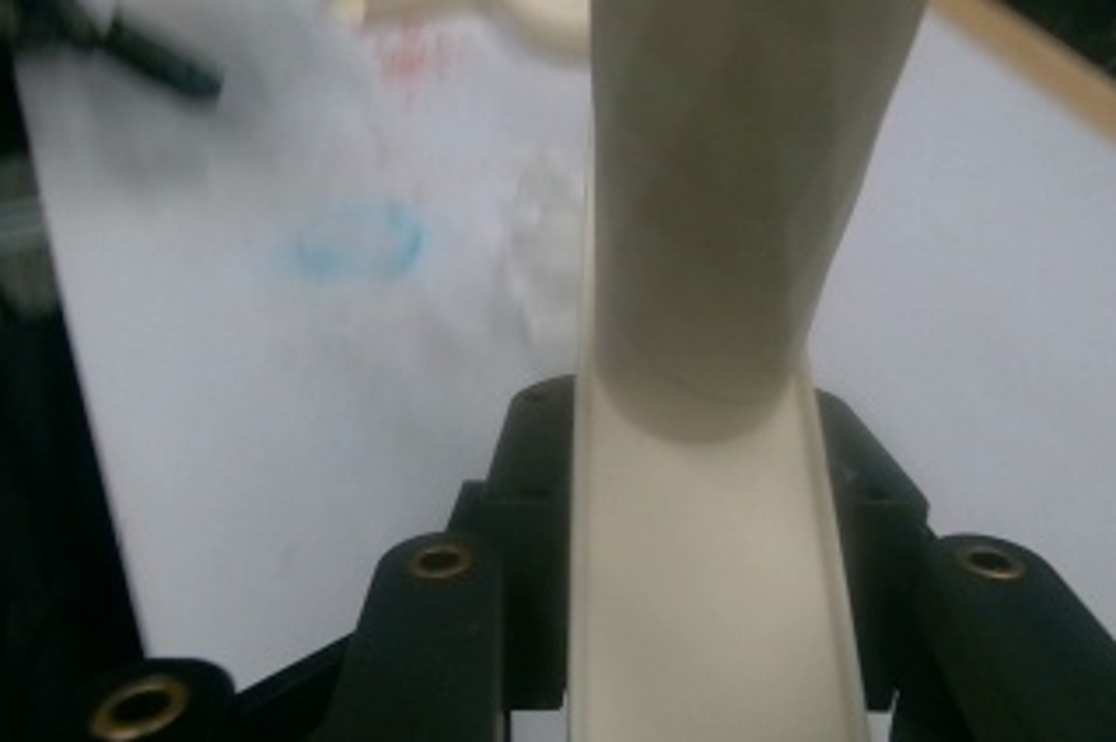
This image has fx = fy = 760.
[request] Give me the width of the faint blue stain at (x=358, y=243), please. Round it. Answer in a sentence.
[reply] The true width of the faint blue stain at (x=358, y=243) is 5 cm.
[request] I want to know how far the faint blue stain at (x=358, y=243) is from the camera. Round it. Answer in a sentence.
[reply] The faint blue stain at (x=358, y=243) is at a depth of 31 cm.
